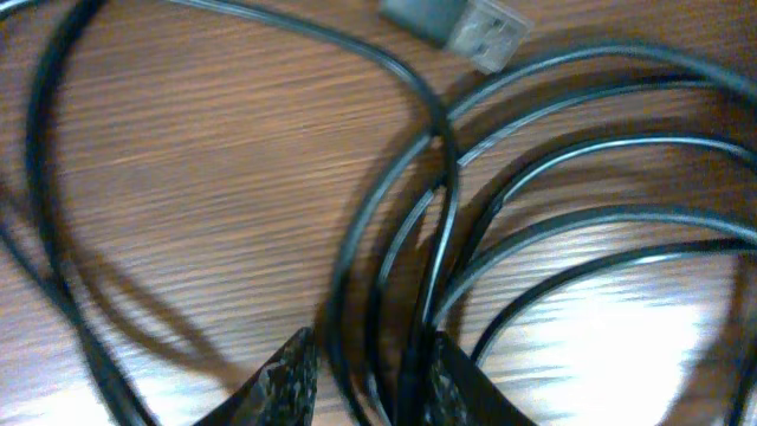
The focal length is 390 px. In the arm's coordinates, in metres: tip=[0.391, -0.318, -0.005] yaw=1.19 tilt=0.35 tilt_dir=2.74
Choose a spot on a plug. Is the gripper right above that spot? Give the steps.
Plug: pixel (477, 28)
Where the gripper would land: (375, 347)
Gap right in the image ≈ 0.023 m
Gap up in the image ≈ 0.077 m
Image right, in the arm's axes = (cos(yaw), sin(yaw)) = (cos(1.19), sin(1.19)) = (0.372, 0.928)
Image up, in the arm's axes = (-sin(yaw), cos(yaw)) = (-0.928, 0.372)
Move = gap right * image right + gap up * image up = 0.023 * (0.372, 0.928) + 0.077 * (-0.928, 0.372) = (-0.063, 0.050) m
Goal = tip + move = (0.391, -0.318) + (-0.063, 0.050) = (0.328, -0.268) m
Distance to move = sqrt((-0.063)^2 + 0.050^2) = 0.080 m
Lined up (within 0.02 m)? 0.080 >= 0.02, so no
